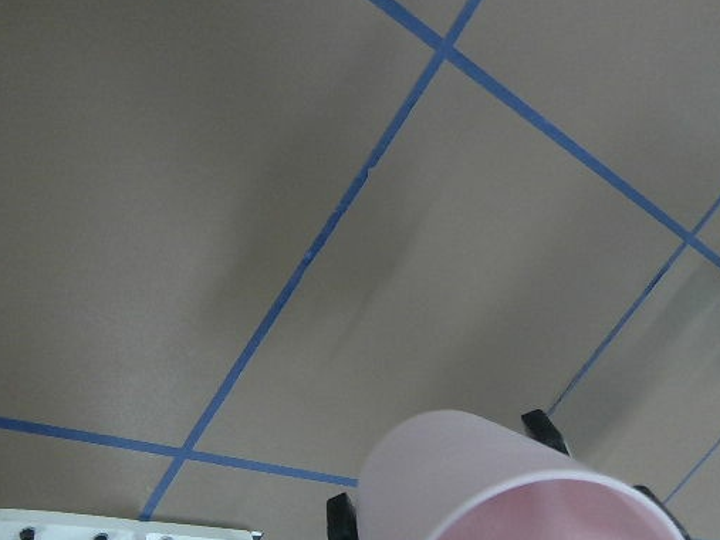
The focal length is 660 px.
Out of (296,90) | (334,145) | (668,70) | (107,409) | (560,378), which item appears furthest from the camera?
(560,378)

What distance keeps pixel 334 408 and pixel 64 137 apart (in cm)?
33.5

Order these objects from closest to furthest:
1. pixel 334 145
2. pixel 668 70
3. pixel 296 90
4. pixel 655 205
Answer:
pixel 296 90
pixel 334 145
pixel 668 70
pixel 655 205

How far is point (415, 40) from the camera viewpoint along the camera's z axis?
1.533 feet

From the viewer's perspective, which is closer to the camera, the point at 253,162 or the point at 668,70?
the point at 253,162

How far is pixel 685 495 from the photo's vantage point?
1024mm

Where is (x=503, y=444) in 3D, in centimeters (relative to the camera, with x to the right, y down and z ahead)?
(5.7, 6.9, 26.0)

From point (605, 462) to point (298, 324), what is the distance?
0.54m

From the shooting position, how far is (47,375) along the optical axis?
481mm

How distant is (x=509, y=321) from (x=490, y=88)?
0.24 m

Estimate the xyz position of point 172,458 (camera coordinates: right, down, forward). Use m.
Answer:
(-0.160, 0.161, 0.566)

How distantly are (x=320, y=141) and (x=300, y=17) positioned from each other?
3.36 inches

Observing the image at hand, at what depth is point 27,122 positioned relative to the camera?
395mm

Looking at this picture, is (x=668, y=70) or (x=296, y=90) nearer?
(x=296, y=90)

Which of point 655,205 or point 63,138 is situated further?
point 655,205

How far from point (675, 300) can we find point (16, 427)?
2.212 feet

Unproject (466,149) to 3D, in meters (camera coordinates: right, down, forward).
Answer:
(0.086, -0.096, 0.531)

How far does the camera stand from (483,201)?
0.56 metres

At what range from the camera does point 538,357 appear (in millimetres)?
702

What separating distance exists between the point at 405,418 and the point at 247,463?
0.531ft

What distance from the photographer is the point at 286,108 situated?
1.490ft

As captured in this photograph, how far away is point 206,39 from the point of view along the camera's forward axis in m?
0.41

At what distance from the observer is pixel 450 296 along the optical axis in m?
0.60
